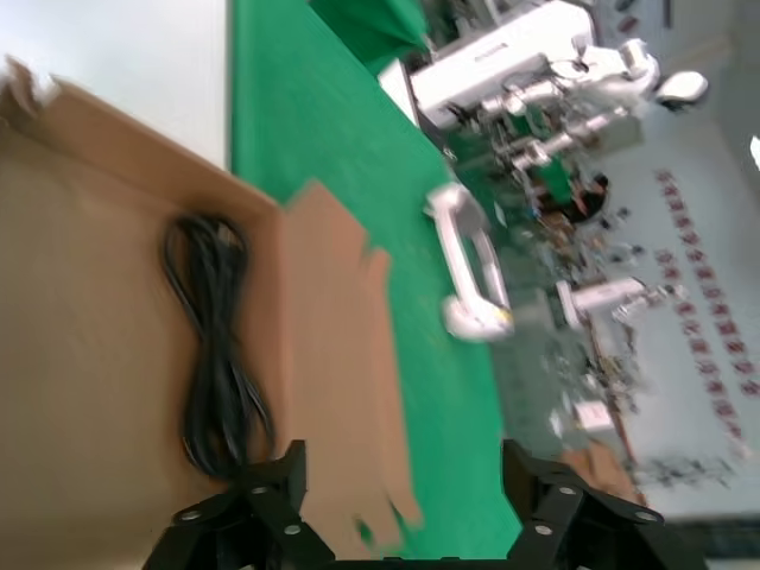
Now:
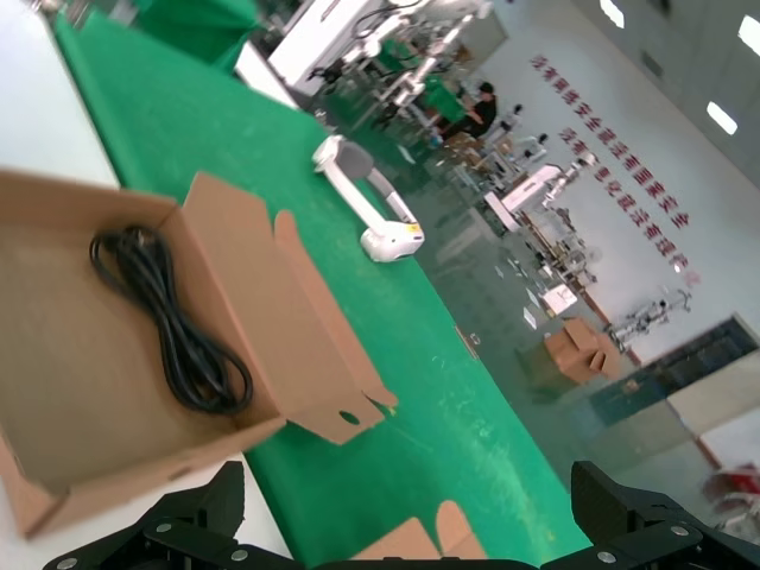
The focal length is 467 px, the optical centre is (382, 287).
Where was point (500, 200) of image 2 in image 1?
[570, 292]
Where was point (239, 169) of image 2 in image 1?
[353, 184]
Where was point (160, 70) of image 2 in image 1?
[317, 54]
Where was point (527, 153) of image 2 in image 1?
[616, 258]
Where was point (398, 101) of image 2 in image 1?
[516, 163]
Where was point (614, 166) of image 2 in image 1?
[699, 306]
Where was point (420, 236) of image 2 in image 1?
[507, 326]
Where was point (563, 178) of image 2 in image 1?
[644, 298]
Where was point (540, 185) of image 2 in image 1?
[617, 295]
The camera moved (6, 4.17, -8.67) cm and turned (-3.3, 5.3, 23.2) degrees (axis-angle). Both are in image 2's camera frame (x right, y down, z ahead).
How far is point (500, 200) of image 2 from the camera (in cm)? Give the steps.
Same point in image 1: (570, 292)
Lens distortion: small
With the camera's turn undone = (570, 292) rotated by (3.3, -5.3, -23.2) degrees = (505, 202)
Parallax in x = 505 - 500 = 5 px, too small to triangulate
Depth by eye ≈ 586.8 cm
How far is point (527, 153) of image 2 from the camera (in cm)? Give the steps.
Same point in image 1: (616, 258)
Lens distortion: small
With the camera's turn undone = (616, 258) rotated by (3.3, -5.3, -23.2) degrees = (533, 154)
Parallax in x = 533 - 527 = 6 px, too small to triangulate
Depth by eye ≈ 606.2 cm
